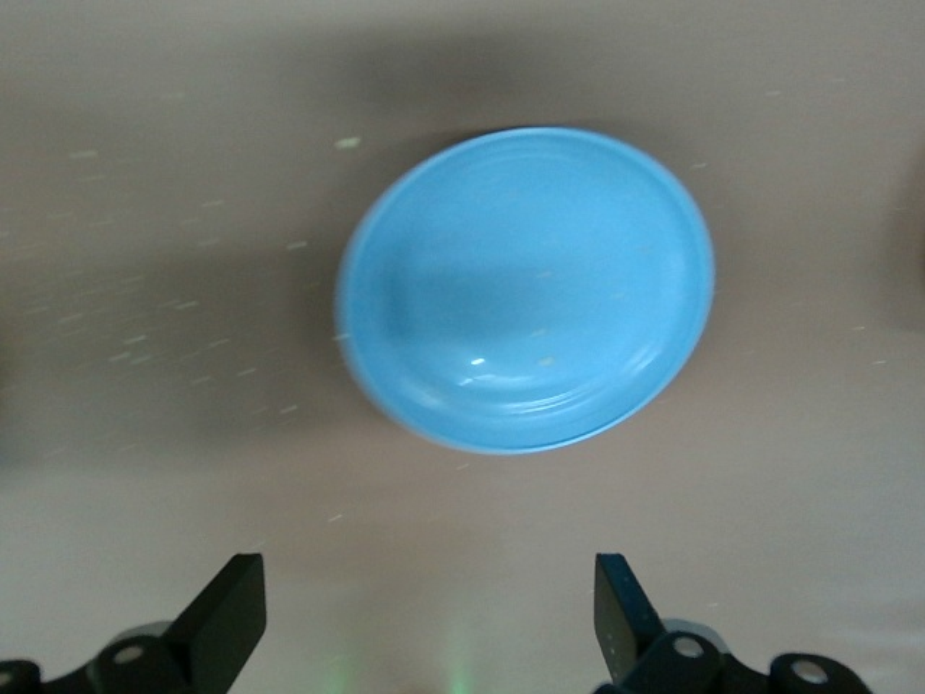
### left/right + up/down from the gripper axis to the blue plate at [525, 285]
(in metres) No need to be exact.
right: 0.04 metres, up: 0.09 metres

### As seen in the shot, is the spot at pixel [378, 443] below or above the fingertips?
above

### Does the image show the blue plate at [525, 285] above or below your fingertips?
above

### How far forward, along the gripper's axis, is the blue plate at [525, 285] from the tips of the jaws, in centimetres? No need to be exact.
16 centimetres

